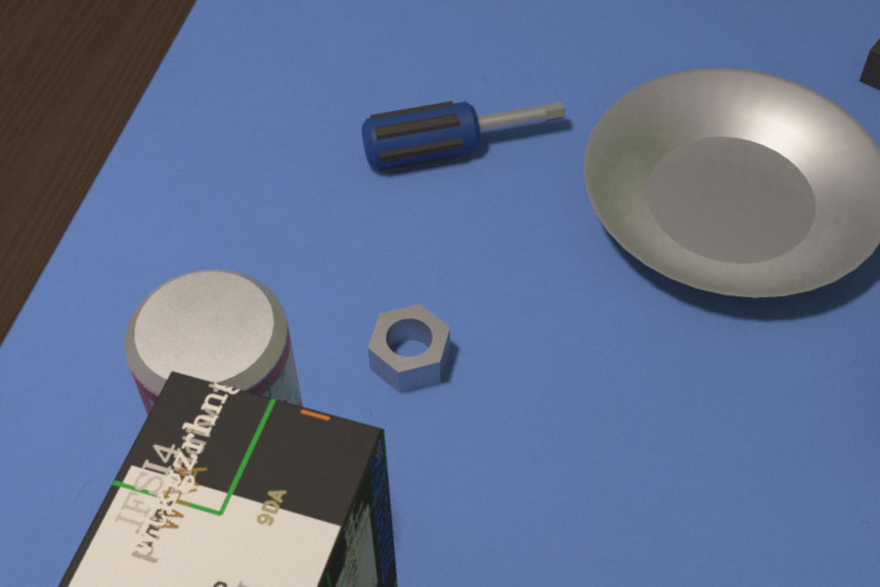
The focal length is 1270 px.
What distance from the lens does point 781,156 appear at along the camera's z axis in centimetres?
62.9

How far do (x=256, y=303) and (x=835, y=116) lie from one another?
34.1 centimetres

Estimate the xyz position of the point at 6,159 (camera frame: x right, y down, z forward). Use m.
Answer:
(-0.522, -0.162, 1.531)

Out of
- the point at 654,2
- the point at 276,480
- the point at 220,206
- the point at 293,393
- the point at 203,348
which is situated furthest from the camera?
the point at 654,2

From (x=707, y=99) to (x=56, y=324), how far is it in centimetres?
33.5

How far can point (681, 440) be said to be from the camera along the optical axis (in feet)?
1.766

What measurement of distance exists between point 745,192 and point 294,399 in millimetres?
280

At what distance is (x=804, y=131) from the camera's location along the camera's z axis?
629 millimetres

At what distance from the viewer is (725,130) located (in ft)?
2.093

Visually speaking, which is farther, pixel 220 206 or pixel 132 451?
pixel 220 206

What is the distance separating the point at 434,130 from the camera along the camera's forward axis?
0.616 m

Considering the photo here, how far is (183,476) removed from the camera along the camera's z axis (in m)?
0.341

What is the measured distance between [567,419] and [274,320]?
177 millimetres

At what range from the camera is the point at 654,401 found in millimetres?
550

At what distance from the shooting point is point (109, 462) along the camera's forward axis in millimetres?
534

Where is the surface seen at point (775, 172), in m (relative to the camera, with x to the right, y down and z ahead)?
(0.165, -0.059, 0.623)

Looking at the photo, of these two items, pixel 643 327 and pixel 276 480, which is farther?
pixel 643 327

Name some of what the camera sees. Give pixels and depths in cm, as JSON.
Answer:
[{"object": "nut", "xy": [404, 330], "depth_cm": 56.3}]
